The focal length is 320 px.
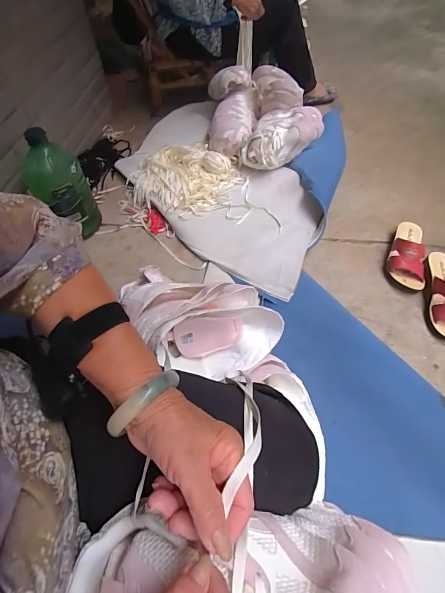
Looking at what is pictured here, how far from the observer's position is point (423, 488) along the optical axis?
0.648 meters

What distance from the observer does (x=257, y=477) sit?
32.9 cm

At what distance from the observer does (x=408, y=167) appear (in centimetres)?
116.3

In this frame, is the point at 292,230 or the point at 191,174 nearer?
the point at 292,230

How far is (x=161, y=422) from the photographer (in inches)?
9.66

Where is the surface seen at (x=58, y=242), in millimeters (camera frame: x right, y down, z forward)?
(-143, -49, 260)

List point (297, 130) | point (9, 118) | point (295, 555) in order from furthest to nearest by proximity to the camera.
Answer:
point (297, 130)
point (9, 118)
point (295, 555)

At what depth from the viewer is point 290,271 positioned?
2.869 ft

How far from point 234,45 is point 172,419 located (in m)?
1.285

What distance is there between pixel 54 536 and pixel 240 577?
139 millimetres

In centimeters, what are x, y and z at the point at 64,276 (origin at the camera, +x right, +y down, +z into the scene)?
(-13.6, -2.0, 26.1)

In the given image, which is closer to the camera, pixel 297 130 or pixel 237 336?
pixel 237 336

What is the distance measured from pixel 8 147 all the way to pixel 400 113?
58.59 inches

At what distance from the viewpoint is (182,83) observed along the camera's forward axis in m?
1.211

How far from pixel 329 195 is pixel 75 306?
90.5cm

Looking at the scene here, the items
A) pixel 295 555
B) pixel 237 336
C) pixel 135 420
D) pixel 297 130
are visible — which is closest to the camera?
pixel 135 420

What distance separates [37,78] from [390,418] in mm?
1277

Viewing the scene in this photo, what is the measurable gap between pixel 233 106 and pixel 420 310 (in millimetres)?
850

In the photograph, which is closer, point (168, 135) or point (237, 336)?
point (237, 336)

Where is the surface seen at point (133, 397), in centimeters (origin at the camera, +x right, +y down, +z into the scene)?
(-6.9, 7.1, 25.1)

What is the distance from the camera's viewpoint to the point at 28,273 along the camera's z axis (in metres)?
0.244

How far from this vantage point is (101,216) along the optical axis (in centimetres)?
101.0

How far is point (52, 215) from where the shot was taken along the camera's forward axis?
273mm
